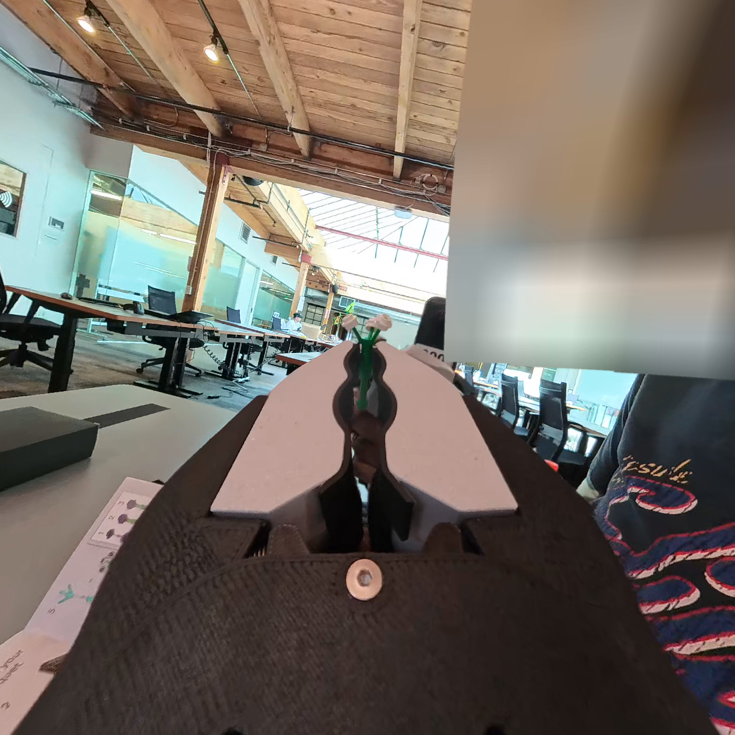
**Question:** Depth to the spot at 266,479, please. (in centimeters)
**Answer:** Approximately 7 cm.

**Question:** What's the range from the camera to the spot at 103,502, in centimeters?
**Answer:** Approximately 34 cm.

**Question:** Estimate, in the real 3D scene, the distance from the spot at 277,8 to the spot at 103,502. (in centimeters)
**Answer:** Straight line: 382 cm.

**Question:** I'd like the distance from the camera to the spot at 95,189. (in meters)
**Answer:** About 4.55 m from the camera.

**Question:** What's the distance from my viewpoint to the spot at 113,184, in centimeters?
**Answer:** I'd estimate 457 cm.

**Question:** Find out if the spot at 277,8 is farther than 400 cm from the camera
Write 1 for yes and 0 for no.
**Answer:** 0

